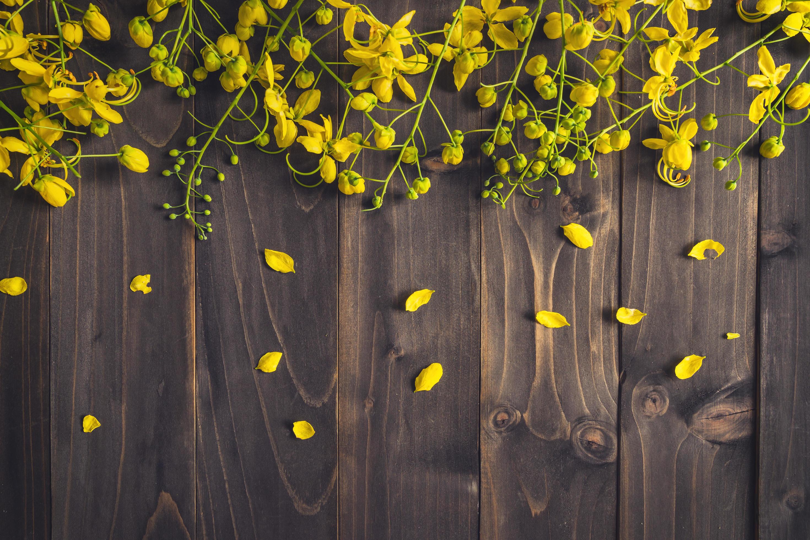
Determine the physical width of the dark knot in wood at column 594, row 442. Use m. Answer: 0.04
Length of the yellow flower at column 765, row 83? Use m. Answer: 0.06
